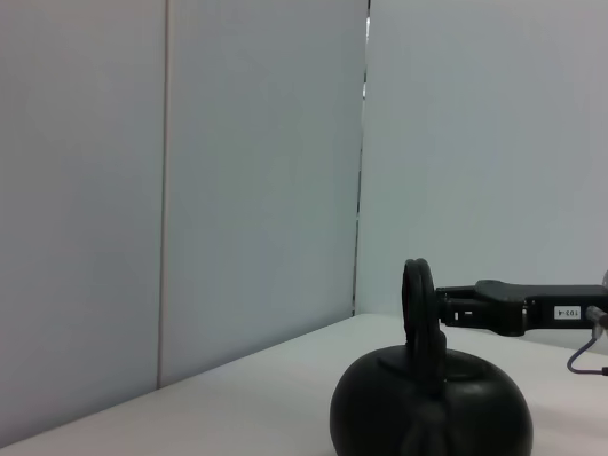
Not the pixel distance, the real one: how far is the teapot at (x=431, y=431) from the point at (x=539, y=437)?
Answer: 218 mm.
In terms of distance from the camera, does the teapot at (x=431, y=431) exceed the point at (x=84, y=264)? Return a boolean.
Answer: False
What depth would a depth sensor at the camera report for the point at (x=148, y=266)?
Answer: 640 mm.
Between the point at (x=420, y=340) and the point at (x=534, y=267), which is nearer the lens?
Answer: The point at (x=420, y=340).
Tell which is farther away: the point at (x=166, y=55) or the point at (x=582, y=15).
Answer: The point at (x=582, y=15).
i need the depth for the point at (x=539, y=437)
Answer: 594 mm.
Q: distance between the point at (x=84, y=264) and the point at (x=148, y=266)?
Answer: 77 mm.
